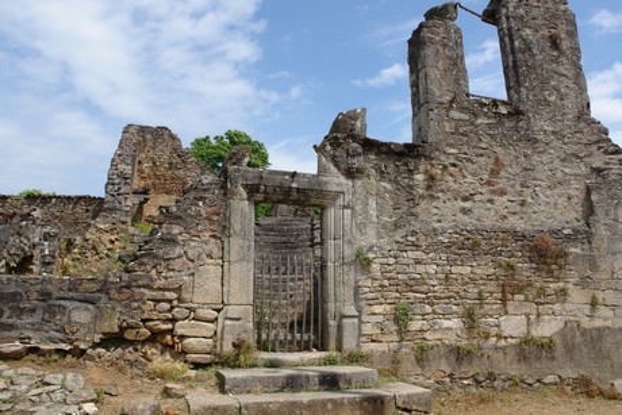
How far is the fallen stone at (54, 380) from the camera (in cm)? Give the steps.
Edge pixels: (42, 379), (63, 379)
True size ≈ 20.6 cm
Size in pixels = 63 − 42 = 21 px
Focal length ≈ 530 px
Distance from the camera = focal length × true size ÷ size in pixels = 530 × 20.6 ÷ 21 = 519.9 cm
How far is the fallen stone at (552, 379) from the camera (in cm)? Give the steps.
Edge pixels: (541, 380), (560, 379)
True size ≈ 28.0 cm
Size in pixels = √((560 − 541)² + (380 − 379)²) = 19 px
Distance from the camera = focal length × true size ÷ size in pixels = 530 × 28.0 ÷ 19 = 781.1 cm
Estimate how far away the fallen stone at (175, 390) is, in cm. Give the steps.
Edge pixels: (162, 390), (186, 391)
True size ≈ 23.3 cm
Size in pixels = √((186 − 162)² + (391 − 390)²) = 24 px
Distance from the camera = focal length × true size ÷ size in pixels = 530 × 23.3 ÷ 24 = 514.5 cm
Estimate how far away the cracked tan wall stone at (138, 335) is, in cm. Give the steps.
Edge pixels: (122, 335), (151, 334)
True size ≈ 33.8 cm
Size in pixels = √((151 − 122)² + (335 − 334)²) = 29 px
Distance from the camera = focal length × true size ÷ size in pixels = 530 × 33.8 ÷ 29 = 617.7 cm
